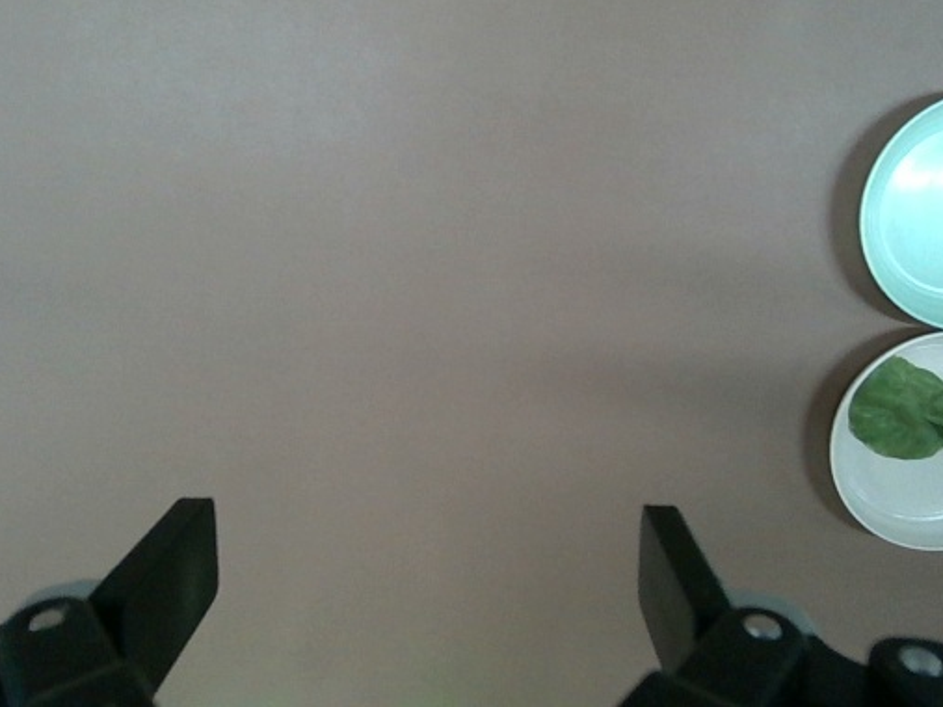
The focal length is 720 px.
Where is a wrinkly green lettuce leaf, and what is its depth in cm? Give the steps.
Location: (908, 413)
Edge pixels: (921, 459), (935, 376)
Span in the image = √((935 - 921)² + (459 - 376)²) = 84 px
Physical span ≈ 7.4 cm
Distance from the camera = focal length · physical span / span in the image = 720 · 7.4 / 84 = 63.4 cm
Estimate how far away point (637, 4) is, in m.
0.584
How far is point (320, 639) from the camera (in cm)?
67.4
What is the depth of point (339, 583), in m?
0.665
